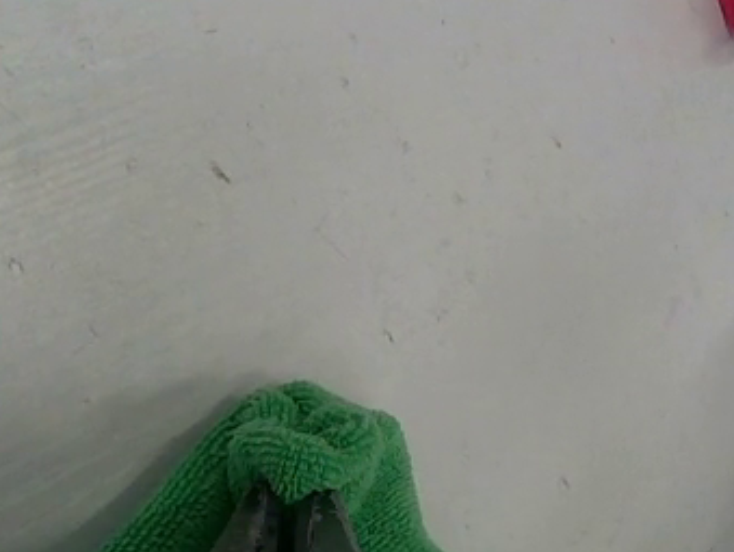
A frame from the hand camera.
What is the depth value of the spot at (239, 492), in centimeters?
14.7 cm
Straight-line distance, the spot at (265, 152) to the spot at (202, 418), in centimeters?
5.5 cm
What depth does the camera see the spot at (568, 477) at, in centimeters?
23.1 cm
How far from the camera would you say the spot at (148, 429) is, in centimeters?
15.3 cm
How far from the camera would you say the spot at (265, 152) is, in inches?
6.9 in
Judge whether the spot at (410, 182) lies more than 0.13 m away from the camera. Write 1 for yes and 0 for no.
1
